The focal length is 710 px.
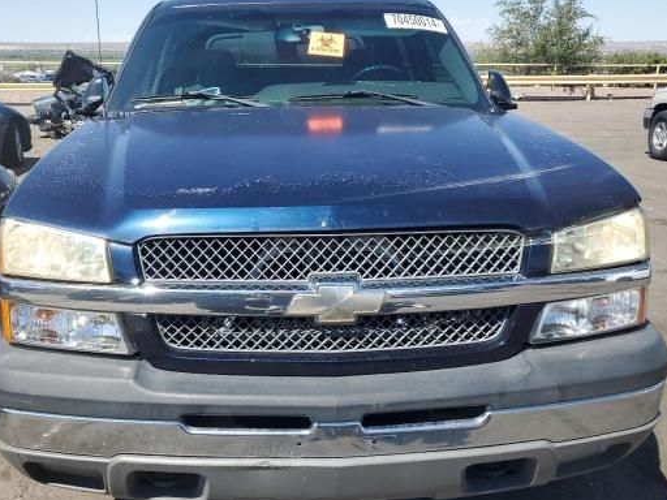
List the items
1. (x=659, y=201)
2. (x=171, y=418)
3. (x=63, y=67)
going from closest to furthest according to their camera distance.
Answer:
1. (x=171, y=418)
2. (x=659, y=201)
3. (x=63, y=67)

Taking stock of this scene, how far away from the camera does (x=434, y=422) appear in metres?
2.06

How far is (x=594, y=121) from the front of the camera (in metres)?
18.5

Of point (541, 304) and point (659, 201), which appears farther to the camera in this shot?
point (659, 201)

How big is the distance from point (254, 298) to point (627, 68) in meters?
36.9

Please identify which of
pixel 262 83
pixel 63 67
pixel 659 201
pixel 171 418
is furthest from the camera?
pixel 63 67

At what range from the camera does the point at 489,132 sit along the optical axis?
9.17ft

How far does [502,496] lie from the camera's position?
284 cm

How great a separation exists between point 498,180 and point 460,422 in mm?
752

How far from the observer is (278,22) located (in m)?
3.72

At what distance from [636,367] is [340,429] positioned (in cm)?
92

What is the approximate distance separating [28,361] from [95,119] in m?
1.50

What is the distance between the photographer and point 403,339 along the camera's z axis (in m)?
2.12

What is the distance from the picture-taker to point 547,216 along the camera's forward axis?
2156 millimetres

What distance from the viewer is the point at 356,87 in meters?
3.43

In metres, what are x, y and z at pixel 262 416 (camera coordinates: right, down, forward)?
(-0.20, 0.46, 1.98)

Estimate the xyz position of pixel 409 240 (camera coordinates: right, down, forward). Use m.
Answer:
(0.22, -0.03, 2.06)

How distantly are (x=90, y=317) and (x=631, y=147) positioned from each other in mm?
13063

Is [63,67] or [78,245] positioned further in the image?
[63,67]

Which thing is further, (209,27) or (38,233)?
(209,27)

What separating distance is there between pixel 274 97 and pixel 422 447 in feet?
6.12

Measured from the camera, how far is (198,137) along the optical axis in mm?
2638

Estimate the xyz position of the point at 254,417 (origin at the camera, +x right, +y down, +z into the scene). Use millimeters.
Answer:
(-221, 469, 1998)
